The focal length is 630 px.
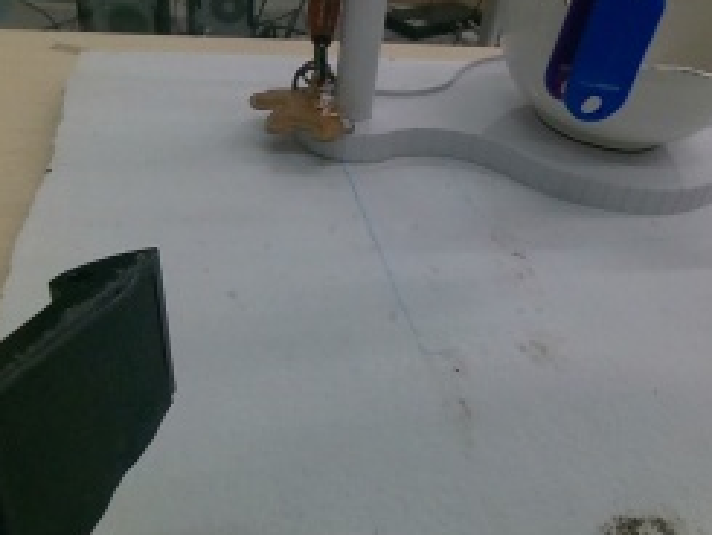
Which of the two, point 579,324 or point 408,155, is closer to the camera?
point 579,324

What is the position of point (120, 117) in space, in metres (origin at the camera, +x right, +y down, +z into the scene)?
(-0.118, -0.076, 0.326)

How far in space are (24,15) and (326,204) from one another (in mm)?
2115

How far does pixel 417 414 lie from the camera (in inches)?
7.94

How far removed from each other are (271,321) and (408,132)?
0.140 meters

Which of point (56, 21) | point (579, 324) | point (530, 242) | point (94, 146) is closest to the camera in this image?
point (579, 324)

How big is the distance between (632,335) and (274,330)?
0.136 meters

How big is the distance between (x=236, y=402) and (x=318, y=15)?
0.607ft

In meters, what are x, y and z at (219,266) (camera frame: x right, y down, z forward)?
(-0.052, -0.001, 0.247)

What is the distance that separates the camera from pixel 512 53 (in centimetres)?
32.1

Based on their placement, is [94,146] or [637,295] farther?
[94,146]

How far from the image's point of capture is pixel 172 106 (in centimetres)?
34.1

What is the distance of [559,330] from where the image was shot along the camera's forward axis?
0.237 metres

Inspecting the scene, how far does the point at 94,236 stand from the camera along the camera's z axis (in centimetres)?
25.4

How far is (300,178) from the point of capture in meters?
0.300

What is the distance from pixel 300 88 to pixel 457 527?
0.755 ft

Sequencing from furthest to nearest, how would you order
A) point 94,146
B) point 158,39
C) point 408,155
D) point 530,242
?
point 158,39, point 408,155, point 94,146, point 530,242

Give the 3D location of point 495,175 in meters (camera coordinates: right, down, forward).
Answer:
(0.072, -0.047, 0.319)

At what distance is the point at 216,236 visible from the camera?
0.261m

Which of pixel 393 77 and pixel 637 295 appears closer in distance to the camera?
pixel 637 295

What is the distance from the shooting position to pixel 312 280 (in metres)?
0.246

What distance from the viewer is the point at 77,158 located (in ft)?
0.965

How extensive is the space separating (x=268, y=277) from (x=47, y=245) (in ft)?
0.276
